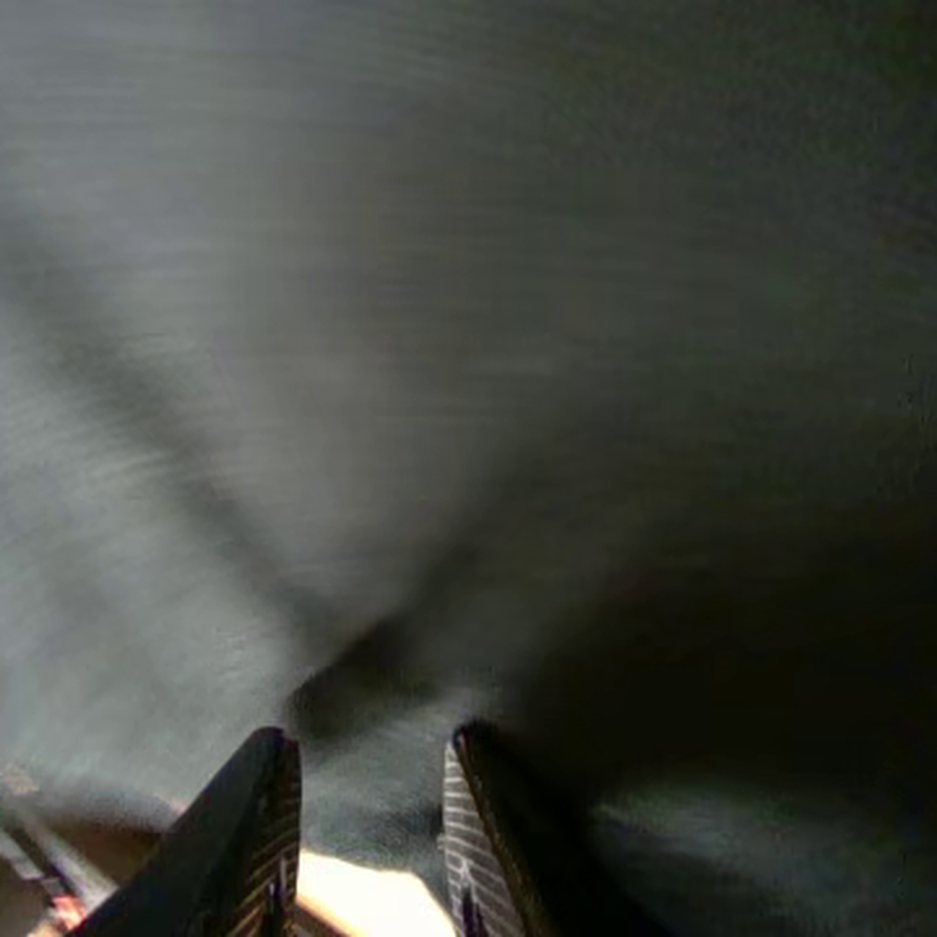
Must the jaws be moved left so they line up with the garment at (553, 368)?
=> No
